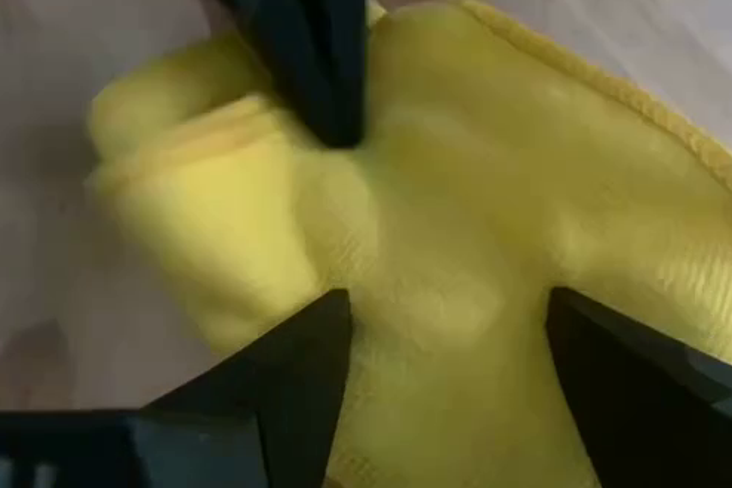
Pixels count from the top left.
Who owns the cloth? Can't tell from the photo.
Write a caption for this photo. Black gripper fingers reach over a crumpled yellow cloth on a pale surface.
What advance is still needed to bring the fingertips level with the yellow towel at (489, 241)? 9 mm
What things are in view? Yellow cloth, black gripper fingers, pale surface.
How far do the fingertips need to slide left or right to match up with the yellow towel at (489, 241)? right by 9 mm
